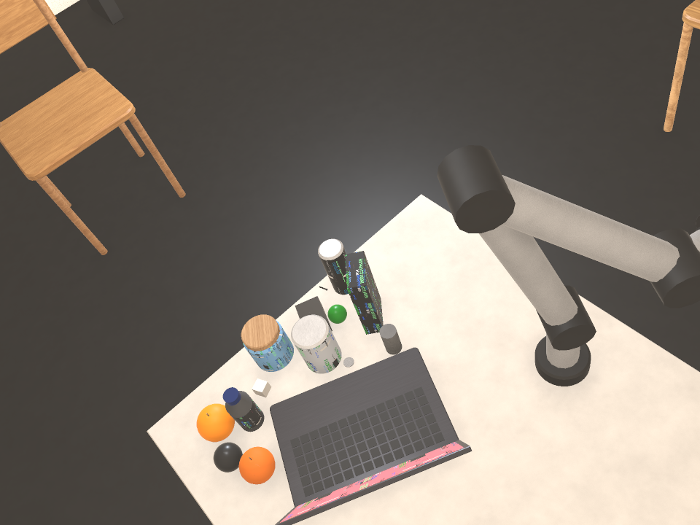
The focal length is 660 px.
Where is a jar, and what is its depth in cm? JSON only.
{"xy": [267, 343], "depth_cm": 124.9}
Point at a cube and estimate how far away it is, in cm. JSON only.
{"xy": [261, 388], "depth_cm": 128.2}
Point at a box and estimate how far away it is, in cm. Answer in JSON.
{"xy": [364, 292], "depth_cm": 120.6}
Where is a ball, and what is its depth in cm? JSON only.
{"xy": [337, 313], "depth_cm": 132.8}
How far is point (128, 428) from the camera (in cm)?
208.3
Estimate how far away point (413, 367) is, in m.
1.245
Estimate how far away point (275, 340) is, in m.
1.259
